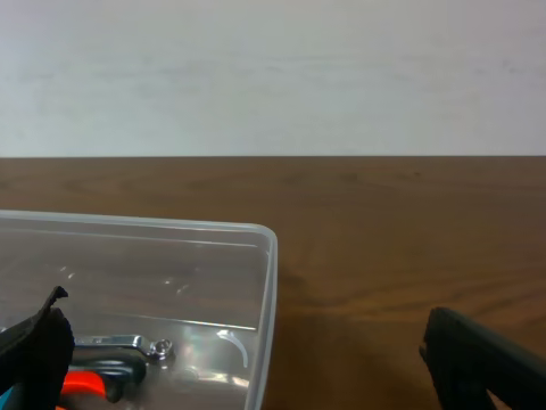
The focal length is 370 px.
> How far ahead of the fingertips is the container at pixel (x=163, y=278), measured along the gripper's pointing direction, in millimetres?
In the gripper's forward direction, the gap from the tips to the container at pixel (x=163, y=278) measures 179 millimetres.
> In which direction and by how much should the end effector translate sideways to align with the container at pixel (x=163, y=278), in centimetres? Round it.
For the fingers to line up with the container at pixel (x=163, y=278), the hand should shift 7 centimetres left.
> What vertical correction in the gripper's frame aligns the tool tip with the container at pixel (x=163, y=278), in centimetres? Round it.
The up/down offset of the container at pixel (x=163, y=278) from the tool axis, in the gripper's frame, is 11 centimetres down.
